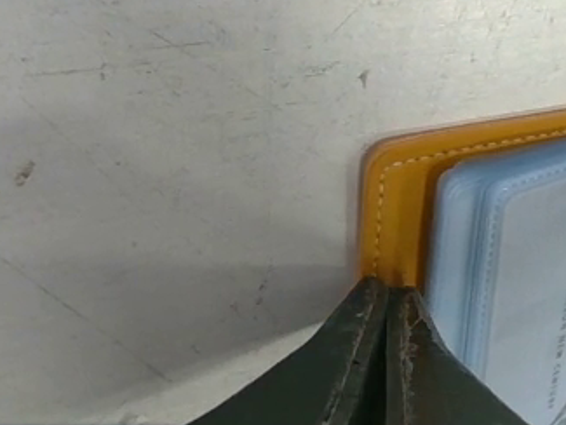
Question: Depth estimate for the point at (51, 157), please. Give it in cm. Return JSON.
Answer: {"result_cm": 11.8}

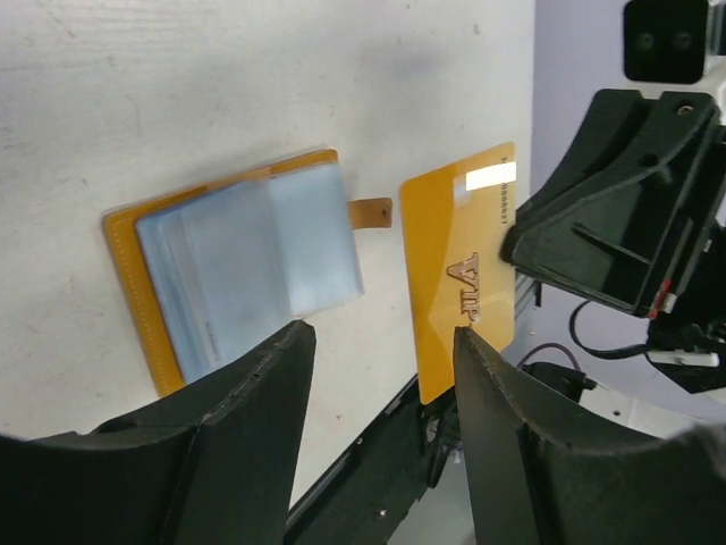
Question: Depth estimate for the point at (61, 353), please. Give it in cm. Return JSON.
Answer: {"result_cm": 22.4}

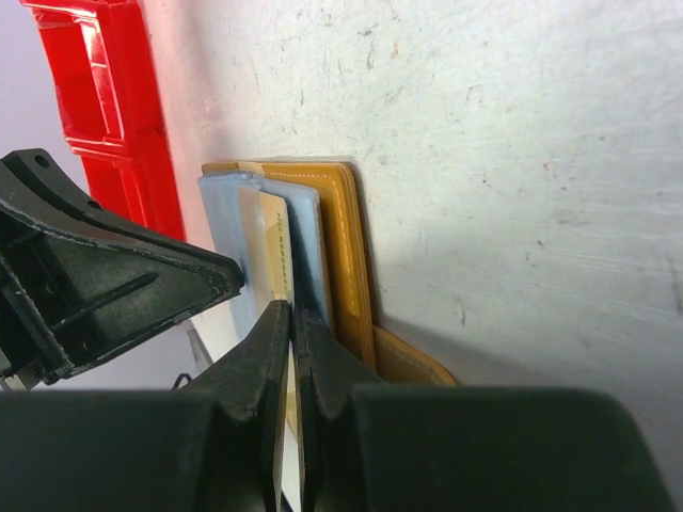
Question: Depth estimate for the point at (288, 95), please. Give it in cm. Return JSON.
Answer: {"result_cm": 13.2}

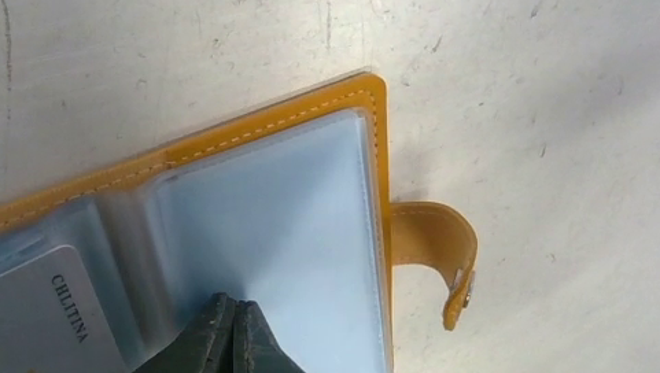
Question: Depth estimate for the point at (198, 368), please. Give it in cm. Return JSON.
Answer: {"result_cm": 9.1}

